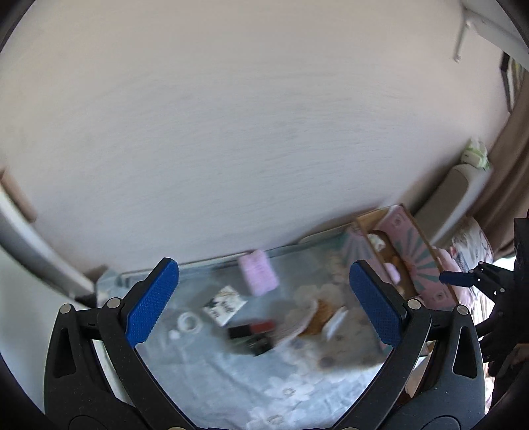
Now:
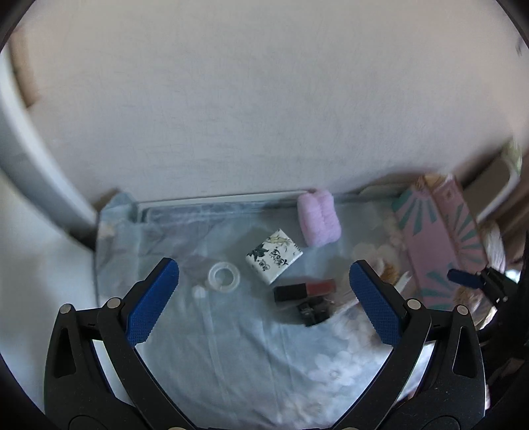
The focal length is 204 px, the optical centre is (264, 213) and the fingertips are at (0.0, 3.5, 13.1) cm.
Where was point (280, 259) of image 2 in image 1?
[227, 308]
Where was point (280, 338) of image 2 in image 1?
[237, 365]
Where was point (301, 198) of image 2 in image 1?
[240, 260]
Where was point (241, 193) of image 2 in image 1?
[196, 261]
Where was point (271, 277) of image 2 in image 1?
[222, 321]
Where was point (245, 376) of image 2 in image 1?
[215, 394]
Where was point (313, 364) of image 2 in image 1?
[268, 384]
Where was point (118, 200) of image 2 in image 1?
[107, 274]
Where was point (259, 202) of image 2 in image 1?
[209, 266]
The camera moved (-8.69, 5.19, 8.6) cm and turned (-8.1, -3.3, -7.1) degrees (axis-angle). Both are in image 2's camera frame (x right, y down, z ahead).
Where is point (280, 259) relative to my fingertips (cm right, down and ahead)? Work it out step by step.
Same point in image 1: (227, 308)
Lens distortion: too large to triangulate
Depth by eye ~ 27.4 cm
Right of the camera = (x - centre x) * depth / focal length = (280 - 264) * 27.4 / 204 = 2.1 cm
Down from the camera = (y - centre y) * depth / focal length = (259 - 213) * 27.4 / 204 = 6.2 cm
From the fingertips = (right, down, depth) - fingertips = (2.1, 6.2, 27.4) - (0.0, 3.5, 13.1) = (2.1, 2.7, 14.3) cm
If I closed now, would that point be between the fingertips? no
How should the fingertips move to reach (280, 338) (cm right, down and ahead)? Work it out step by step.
Same point in image 1: (237, 365)
Lens distortion: too large to triangulate
Depth by eye ~ 25.6 cm
Right of the camera ~ 2.4 cm
Down from the camera ~ 18.1 cm
From the fingertips = (right, down, depth) - fingertips = (2.4, 18.1, 25.6) - (0.0, 3.5, 13.1) = (2.4, 14.6, 12.5) cm
If I closed now, would that point be between the fingertips? no
